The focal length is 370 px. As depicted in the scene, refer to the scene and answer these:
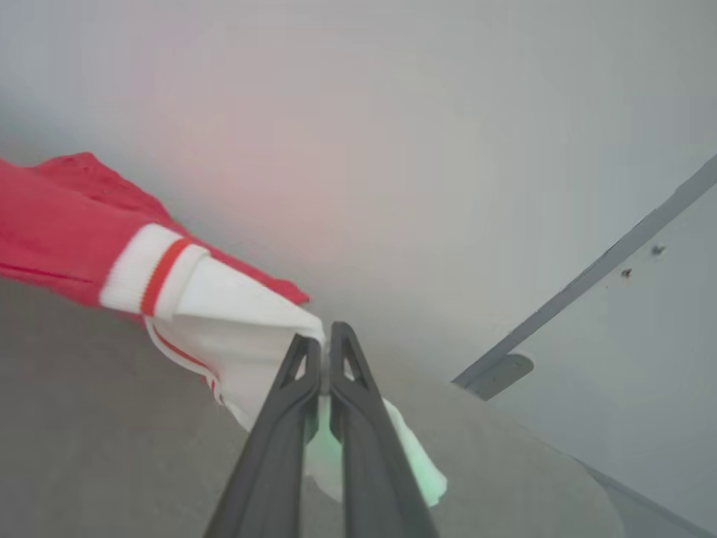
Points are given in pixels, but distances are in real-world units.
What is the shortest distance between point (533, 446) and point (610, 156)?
263mm

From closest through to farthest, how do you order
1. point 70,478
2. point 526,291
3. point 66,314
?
point 70,478 → point 66,314 → point 526,291

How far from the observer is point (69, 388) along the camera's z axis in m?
0.222

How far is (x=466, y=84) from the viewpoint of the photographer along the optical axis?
0.318 meters

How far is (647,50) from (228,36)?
0.338 m

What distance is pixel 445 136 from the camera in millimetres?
349

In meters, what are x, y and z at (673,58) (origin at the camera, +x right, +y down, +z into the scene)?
(0.228, -0.153, 0.281)

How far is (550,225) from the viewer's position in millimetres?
388

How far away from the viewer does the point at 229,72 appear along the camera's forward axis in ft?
1.150

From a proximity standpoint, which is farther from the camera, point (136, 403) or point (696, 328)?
point (696, 328)

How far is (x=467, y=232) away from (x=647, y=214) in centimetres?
15.9

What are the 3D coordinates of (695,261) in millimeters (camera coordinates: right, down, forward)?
(350, -8, 411)

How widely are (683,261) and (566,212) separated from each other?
0.153 metres

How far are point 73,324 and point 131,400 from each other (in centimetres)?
7.7

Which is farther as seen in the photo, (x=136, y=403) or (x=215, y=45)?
(x=215, y=45)

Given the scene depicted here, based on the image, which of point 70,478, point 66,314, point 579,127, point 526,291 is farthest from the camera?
point 526,291

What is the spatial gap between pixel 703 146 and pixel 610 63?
110mm

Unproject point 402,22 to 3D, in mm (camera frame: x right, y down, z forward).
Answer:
(34, -197, 297)

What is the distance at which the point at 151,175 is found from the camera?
1.496 feet

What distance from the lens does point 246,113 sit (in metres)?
0.374

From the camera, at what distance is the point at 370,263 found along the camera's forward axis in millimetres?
468

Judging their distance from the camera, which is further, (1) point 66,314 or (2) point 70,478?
(1) point 66,314

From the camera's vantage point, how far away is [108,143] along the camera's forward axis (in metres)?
0.439
